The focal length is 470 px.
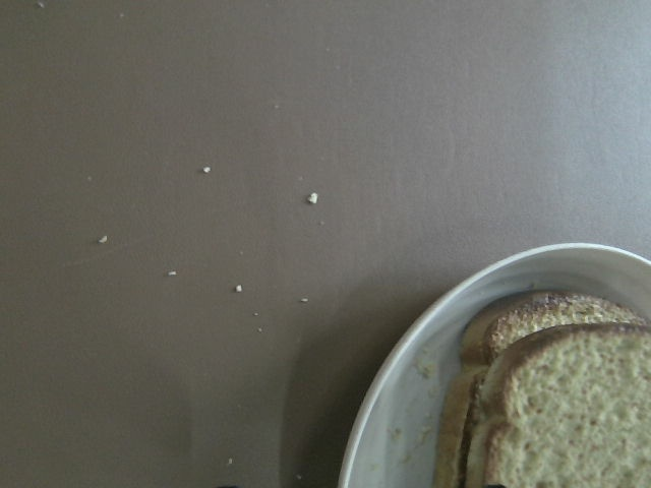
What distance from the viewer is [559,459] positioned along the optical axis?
160 millimetres

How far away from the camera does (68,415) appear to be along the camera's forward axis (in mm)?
158

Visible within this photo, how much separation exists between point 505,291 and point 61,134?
0.568 ft

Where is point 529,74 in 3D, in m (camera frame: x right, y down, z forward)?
(0.092, -0.078, 0.214)

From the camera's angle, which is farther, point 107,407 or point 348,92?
point 348,92

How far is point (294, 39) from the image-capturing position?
7.19 inches

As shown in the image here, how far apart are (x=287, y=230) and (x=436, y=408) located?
3.52 inches

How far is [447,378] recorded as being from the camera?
0.606 feet

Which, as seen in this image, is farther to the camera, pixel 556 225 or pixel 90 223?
pixel 556 225

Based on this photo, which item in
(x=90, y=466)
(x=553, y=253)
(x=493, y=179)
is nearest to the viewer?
(x=90, y=466)

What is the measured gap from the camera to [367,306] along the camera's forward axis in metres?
0.189

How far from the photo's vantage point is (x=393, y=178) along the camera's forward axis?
7.63 inches

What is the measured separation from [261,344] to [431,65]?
0.440 ft

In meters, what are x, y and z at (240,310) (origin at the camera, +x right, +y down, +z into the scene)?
(-0.032, 0.024, 0.175)

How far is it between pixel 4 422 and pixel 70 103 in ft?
0.353

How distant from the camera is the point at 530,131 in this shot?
0.214 meters

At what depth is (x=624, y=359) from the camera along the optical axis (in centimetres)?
16.5

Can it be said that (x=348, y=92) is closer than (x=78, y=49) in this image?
No

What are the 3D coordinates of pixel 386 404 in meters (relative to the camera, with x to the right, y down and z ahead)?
(0.022, 0.056, 0.170)

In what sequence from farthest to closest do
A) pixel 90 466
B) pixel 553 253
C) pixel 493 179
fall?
pixel 493 179, pixel 553 253, pixel 90 466

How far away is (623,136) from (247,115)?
0.598 ft

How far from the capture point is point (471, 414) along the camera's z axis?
17.2 cm

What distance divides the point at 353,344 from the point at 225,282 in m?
0.056
